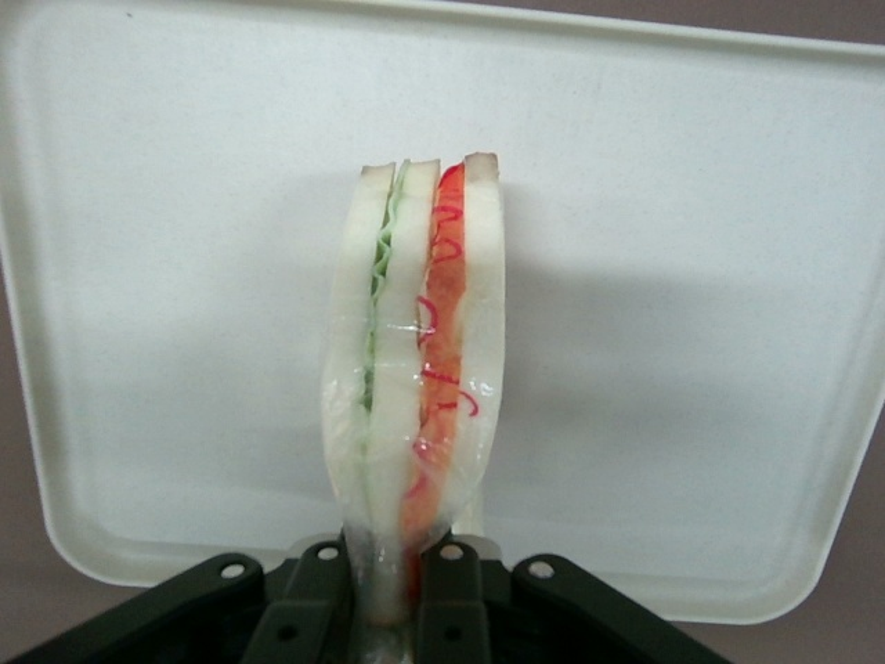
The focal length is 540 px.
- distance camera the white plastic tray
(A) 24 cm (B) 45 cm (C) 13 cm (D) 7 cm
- (A)
